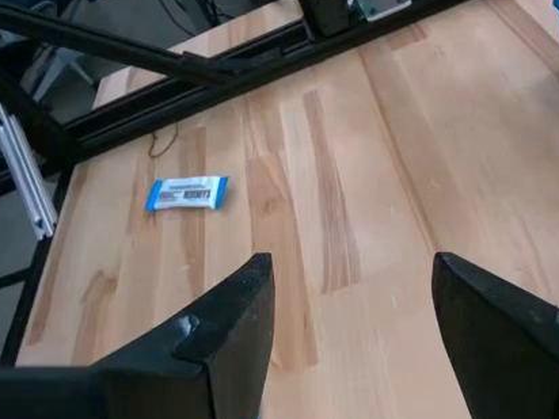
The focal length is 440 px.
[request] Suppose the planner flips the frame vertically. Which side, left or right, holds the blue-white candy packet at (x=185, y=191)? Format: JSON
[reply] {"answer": "left"}
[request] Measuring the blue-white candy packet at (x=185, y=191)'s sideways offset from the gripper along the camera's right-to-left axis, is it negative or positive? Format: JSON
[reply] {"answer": "positive"}
